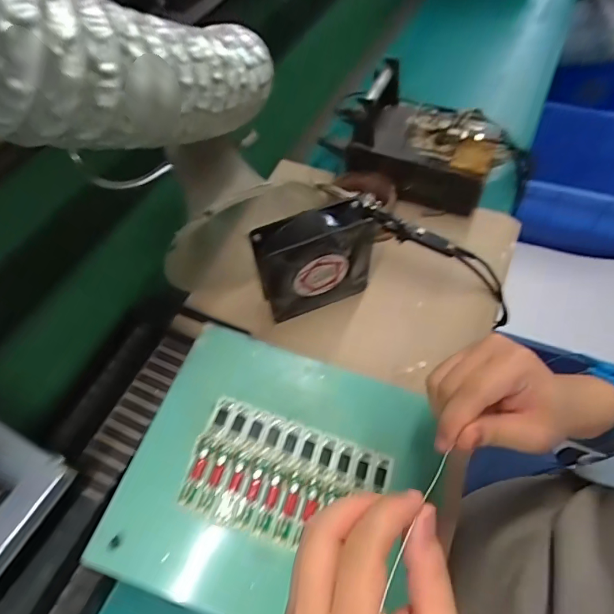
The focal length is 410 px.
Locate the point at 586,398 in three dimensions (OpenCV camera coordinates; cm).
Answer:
(22.4, 7.3, 33.0)

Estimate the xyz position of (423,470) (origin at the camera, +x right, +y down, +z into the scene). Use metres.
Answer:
(0.103, 0.145, 0.365)

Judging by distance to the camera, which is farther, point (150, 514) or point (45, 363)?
point (45, 363)

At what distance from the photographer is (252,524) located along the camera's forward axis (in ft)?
1.107

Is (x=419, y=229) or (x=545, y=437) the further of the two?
(x=419, y=229)

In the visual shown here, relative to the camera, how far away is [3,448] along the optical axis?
1.167 ft

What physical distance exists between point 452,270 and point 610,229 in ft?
2.850

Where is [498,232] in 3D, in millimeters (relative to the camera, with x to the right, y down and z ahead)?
(251, -97, 540)

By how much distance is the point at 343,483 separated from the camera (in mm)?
355

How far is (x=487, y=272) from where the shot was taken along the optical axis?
0.480 metres

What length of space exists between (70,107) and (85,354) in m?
0.332

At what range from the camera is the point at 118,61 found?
8.27 inches

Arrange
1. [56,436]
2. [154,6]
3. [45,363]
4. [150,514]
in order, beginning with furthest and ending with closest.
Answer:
[154,6], [45,363], [56,436], [150,514]

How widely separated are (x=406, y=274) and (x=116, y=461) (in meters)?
0.371

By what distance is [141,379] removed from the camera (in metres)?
0.444

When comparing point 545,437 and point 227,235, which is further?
point 227,235

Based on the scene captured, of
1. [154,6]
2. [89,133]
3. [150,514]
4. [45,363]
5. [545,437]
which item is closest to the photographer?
[89,133]

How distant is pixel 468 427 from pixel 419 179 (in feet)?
1.144

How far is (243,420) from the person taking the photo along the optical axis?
0.373 m

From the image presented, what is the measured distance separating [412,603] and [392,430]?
0.173 m

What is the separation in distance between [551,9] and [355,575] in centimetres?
104.7

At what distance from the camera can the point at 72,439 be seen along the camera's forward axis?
41.5 cm

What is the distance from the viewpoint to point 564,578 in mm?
272
